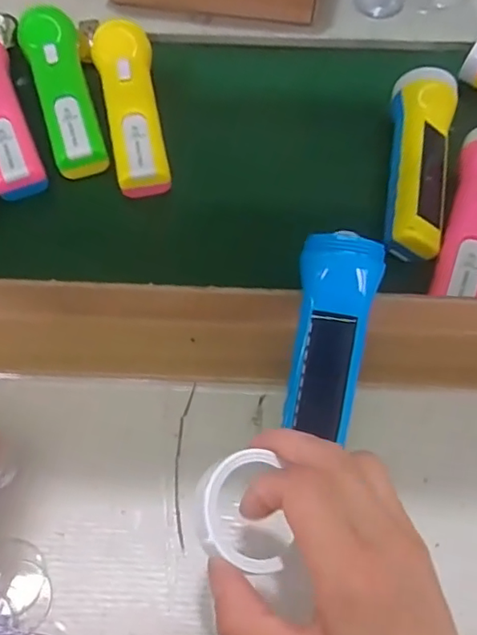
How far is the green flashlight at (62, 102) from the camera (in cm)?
48.6
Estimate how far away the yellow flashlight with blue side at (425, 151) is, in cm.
45.6
